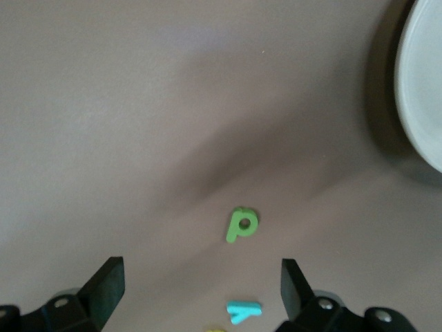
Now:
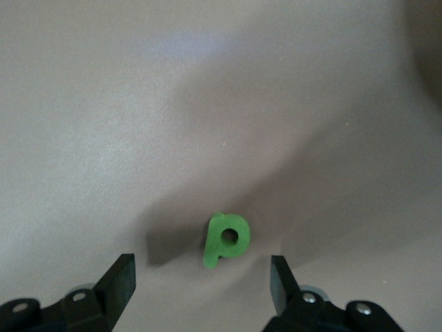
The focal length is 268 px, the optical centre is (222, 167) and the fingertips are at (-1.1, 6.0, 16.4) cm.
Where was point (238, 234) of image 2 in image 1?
[250, 222]
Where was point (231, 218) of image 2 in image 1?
[245, 211]
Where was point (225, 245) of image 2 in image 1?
[241, 228]
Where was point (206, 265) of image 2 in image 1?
[228, 240]
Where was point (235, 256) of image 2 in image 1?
[249, 235]
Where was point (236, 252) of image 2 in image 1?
[249, 232]
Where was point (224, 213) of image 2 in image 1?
[240, 208]
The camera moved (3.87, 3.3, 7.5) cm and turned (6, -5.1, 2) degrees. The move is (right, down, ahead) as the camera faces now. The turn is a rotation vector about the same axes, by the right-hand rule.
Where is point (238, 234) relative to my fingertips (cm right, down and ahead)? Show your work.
Same point in image 1: (250, 222)
Lens distortion: small
Corrected for the turn = (250, 222) rotated by (-6, 5.1, -2) degrees = (278, 252)
Disparity in x = 278 - 238 = 40 px
Pixels from centre = 278 - 222 = 56 px
Depth = (focal length * move right - pixels from centre * move ahead) / disparity = (268 * 3.87 - 56 * 7.5) / 40 = (1037.16 - 420) / 40 = 617.16 / 40 = 15.4 cm
Right of the camera = (x - centre x) * depth / focal length = (238 - 222) * 15.4 / 268 = 0.9 cm
Down from the camera = (y - centre y) * depth / focal length = (234 - 167) * 15.4 / 268 = 3.8 cm
Offset = (right, down, depth) - fingertips = (0.9, 3.8, 15.4) - (-1.1, 6.0, 16.4) = (2.0, -2.2, -1.0) cm
Between the fingers? no
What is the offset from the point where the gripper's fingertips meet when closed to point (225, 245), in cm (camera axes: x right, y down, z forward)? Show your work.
Same point in image 1: (241, 228)
Lens distortion: small
Corrected for the turn = (241, 228) rotated by (-6, 5.1, -2) degrees = (269, 258)
Disparity in x = 269 - 225 = 44 px
Pixels from centre = 269 - 222 = 47 px
Depth = (focal length * move right - pixels from centre * move ahead) / disparity = (268 * 3.87 - 47 * 7.5) / 44 = (1037.16 - 352.5) / 44 = 684.66 / 44 = 15.6 cm
Right of the camera = (x - centre x) * depth / focal length = (225 - 222) * 15.6 / 268 = 0.2 cm
Down from the camera = (y - centre y) * depth / focal length = (245 - 167) * 15.6 / 268 = 4.5 cm
Offset = (right, down, depth) - fingertips = (0.2, 4.5, 15.6) - (-1.1, 6.0, 16.4) = (1.3, -1.5, -0.8) cm
Between the fingers? maybe
